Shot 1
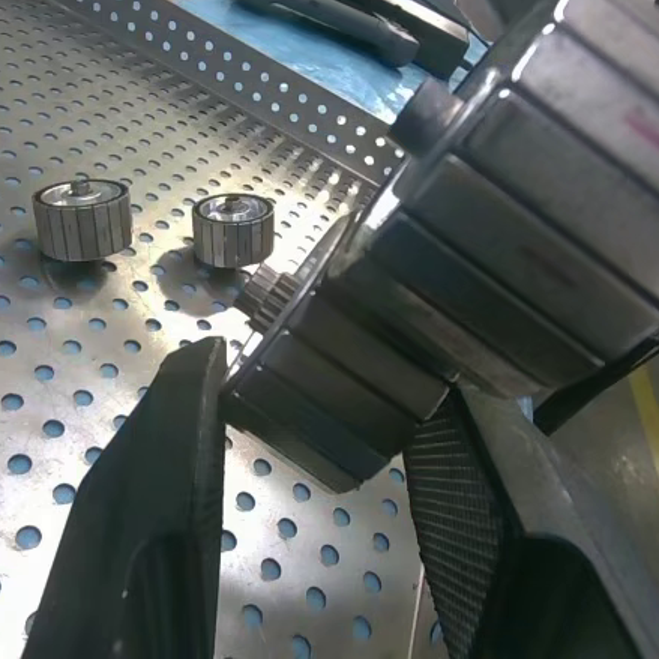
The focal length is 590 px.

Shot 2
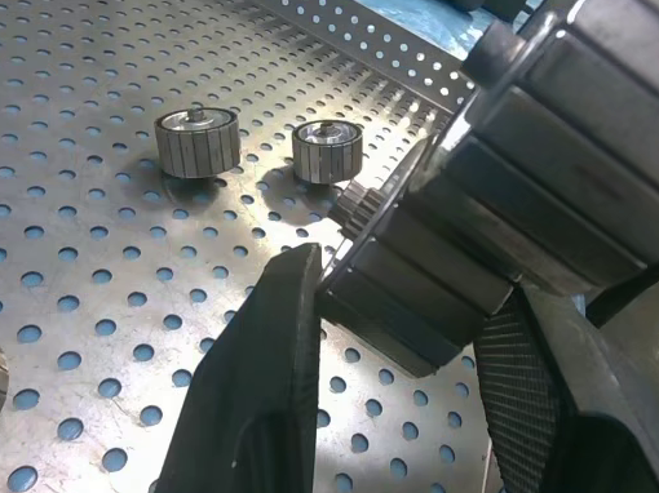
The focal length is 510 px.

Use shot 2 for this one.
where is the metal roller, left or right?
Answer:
Left
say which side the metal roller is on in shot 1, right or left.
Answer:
Left
